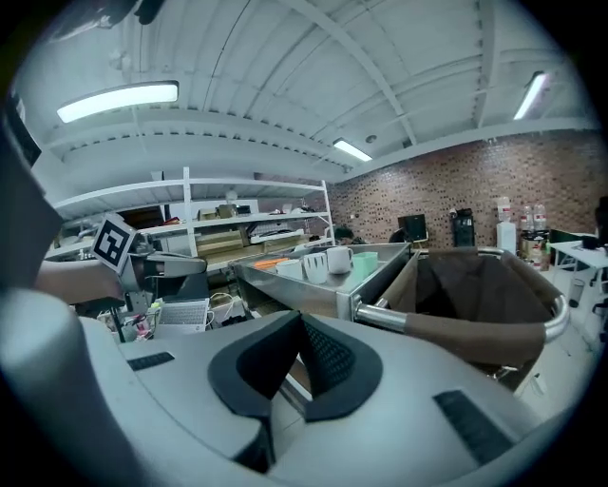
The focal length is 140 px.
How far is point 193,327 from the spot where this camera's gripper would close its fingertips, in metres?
0.752

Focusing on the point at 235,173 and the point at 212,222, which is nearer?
the point at 212,222

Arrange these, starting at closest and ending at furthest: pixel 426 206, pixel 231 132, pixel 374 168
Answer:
pixel 231 132 < pixel 426 206 < pixel 374 168

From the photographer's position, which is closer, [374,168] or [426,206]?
[426,206]

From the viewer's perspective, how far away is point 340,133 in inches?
86.76

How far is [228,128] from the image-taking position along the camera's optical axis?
1476 millimetres

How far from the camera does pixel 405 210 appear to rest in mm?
2730

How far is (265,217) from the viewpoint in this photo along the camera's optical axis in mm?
1554

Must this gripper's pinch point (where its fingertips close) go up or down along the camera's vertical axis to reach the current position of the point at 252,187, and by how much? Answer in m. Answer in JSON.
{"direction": "up", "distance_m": 0.683}

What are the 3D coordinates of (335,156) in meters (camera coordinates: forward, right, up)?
(2.976, 0.795, 1.952)

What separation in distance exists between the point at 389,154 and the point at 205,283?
3995 millimetres

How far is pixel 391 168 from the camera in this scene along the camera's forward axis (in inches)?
110.57

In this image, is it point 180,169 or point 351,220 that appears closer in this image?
point 180,169

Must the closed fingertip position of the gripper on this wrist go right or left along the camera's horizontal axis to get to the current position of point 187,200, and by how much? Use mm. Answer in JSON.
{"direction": "left", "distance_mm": 1011}

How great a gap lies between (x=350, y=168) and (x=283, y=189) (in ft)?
8.675

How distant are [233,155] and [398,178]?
133.00 inches

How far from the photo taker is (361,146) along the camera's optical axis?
268.0cm

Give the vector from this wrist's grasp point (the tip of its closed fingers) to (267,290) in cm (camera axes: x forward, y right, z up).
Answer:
(30.5, -9.6, -9.7)

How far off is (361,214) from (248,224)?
9.873 ft

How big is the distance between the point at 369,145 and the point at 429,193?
1654mm

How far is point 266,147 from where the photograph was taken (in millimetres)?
2246

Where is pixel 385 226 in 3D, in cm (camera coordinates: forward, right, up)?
(312.8, 200.7, 33.7)

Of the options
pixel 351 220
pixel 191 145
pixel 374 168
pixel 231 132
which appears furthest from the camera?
pixel 351 220

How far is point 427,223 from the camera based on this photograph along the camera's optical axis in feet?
7.845

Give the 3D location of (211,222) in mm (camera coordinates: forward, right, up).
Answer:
(1179, -825, 172)

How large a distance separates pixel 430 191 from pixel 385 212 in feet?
3.667

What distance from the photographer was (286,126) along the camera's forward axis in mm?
1876
